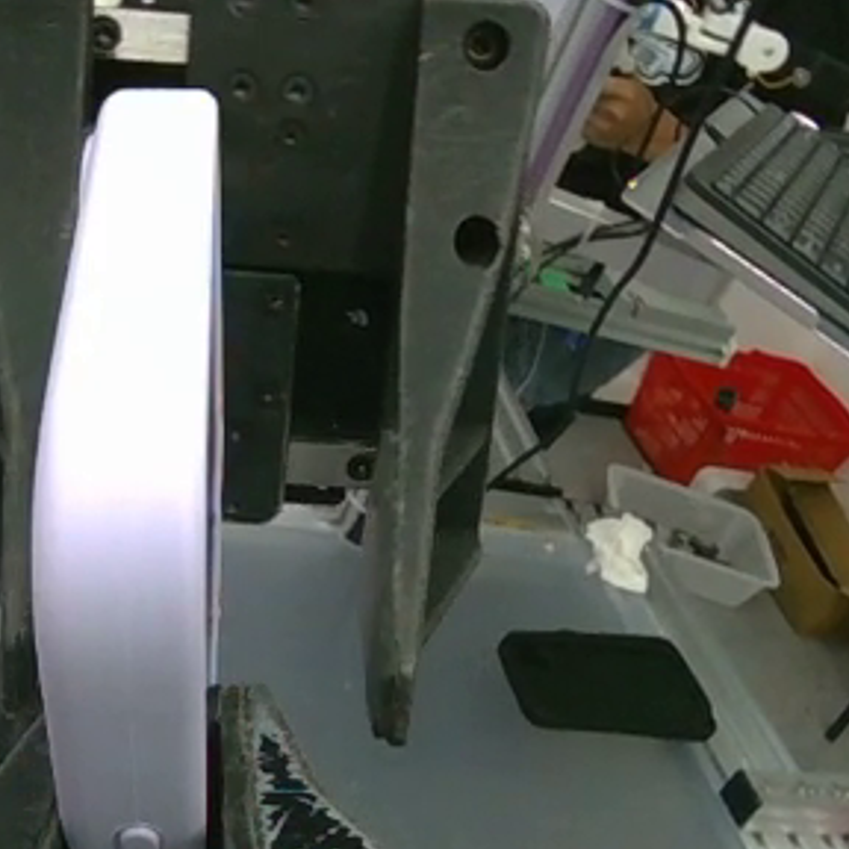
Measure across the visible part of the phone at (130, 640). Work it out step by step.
Actual span ≈ 1.2 cm
Edges: (36, 638), (213, 642)
Apparent span = √((213 − 36)² + (642 − 638)²) = 177 px
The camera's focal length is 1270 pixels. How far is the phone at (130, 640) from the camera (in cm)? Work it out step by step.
Distance from the camera = focal length × actual span / apparent span = 1270 × 1.2 / 177 = 8.6 cm
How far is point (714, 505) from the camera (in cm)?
253.9
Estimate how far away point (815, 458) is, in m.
2.84
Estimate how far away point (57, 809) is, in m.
0.10
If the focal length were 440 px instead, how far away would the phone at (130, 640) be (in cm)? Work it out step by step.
Distance from the camera = focal length × actual span / apparent span = 440 × 1.2 / 177 = 3.0 cm
